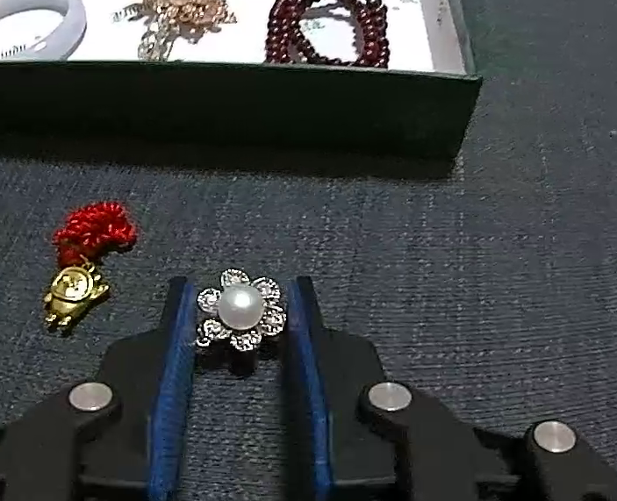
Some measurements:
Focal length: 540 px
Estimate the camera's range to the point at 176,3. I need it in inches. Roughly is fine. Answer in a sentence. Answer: As far as I can tell, the point at 176,3 is 8 inches from the camera.
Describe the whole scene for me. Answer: A gripper with black and blue fingers is positioned around a small piece of jewellery on a dark woven cloth. A gold charm with a red cord lies to the left. Behind them is a dark-sided box with a white inside, holding more jewellery.
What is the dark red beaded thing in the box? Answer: A string of beads
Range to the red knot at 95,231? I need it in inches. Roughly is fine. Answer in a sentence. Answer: The camera's distance to the red knot at 95,231 comes out to 6 inches.
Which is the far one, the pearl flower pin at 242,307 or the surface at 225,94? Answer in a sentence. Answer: From the camera's viewpoint, the farther of the pearl flower pin at 242,307 and the surface at 225,94 is the surface at 225,94.
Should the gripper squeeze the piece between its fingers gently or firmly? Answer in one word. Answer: Gently
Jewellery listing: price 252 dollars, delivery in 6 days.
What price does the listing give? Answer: The listing gives a price of 252 dollars.
